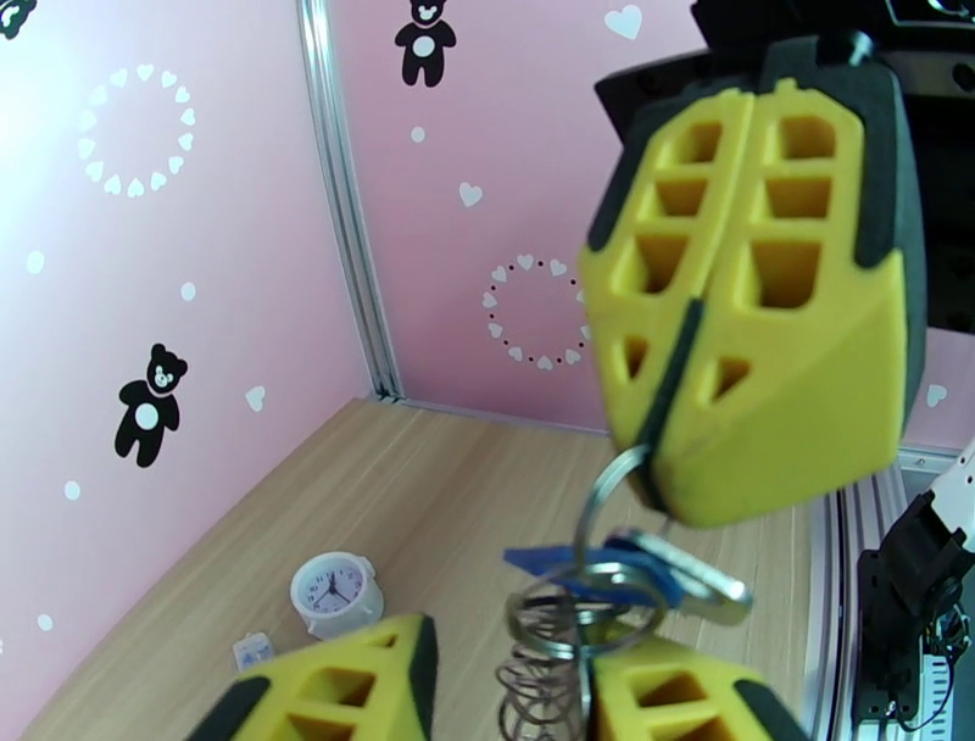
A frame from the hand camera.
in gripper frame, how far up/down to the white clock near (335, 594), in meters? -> Move the gripper 0.302 meters down.
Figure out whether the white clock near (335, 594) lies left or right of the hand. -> It's left for the white clock near (335, 594).
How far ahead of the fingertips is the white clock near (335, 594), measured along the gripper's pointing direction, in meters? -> 0.243 meters more.
